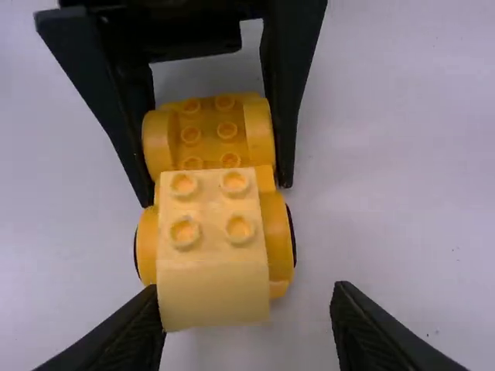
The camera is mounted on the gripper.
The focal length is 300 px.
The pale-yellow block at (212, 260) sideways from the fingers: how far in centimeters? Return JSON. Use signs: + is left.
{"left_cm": 1.2}
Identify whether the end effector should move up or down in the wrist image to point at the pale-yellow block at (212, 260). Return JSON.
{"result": "up"}
